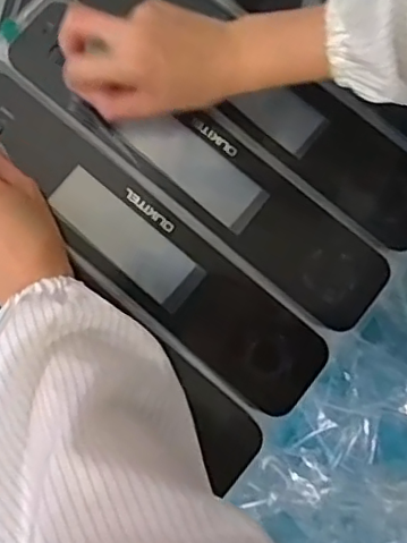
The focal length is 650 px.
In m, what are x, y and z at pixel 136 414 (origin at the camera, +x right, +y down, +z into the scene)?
(-0.037, 0.075, 0.365)

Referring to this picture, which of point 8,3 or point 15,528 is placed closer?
point 15,528

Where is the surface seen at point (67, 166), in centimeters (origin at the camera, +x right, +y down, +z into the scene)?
(-9.8, -7.6, 45.3)

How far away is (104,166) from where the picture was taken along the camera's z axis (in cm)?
45.5

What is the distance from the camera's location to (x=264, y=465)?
28.85 inches

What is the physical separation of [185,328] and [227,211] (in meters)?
0.087

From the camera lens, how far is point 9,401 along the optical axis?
1.142 ft

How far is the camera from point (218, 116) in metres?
0.464

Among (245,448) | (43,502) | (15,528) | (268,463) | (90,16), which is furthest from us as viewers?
(268,463)

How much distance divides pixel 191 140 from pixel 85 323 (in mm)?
164

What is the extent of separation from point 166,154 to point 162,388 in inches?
6.54

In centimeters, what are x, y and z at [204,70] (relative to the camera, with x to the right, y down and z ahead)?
(0.1, -12.9, 40.4)

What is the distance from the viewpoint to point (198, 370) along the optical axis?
45.9cm

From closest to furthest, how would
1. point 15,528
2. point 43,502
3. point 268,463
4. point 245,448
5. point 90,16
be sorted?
point 43,502 < point 15,528 < point 90,16 < point 245,448 < point 268,463

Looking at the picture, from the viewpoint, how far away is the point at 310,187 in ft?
1.546

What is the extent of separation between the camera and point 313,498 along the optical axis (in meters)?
0.705

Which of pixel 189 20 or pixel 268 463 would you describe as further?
pixel 268 463

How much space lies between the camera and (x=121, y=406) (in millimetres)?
361

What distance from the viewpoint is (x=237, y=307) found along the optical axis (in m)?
0.460

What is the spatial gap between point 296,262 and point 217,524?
20.5 cm

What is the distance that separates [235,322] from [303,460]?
0.311 m

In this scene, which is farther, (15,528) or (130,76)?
(130,76)

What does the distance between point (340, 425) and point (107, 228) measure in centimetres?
38.3
